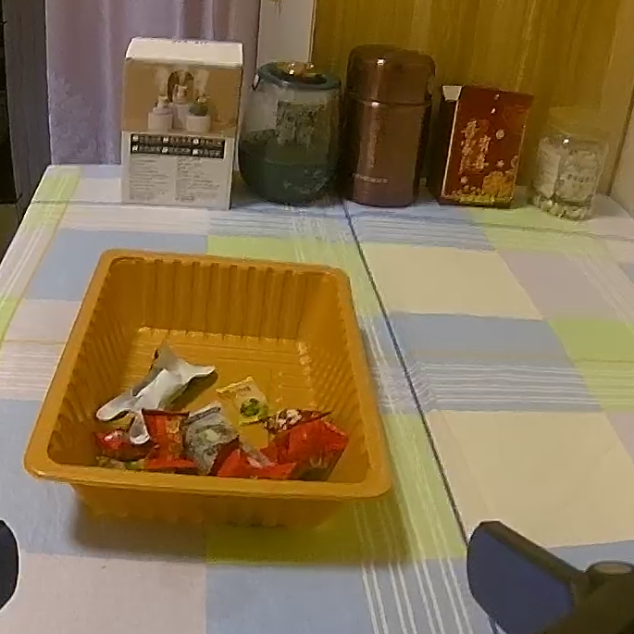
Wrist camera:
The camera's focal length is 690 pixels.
1. i need the depth for the orange tray
Measure in inches.
Approximately 24.1 inches
2. Please check if the orange tray's width goes beyond 4 inches. (yes/no)
Yes
3. Could you tell me whether the white box near x=177, y=151 would fit into a gap 3 inches wide? (yes/no)
No
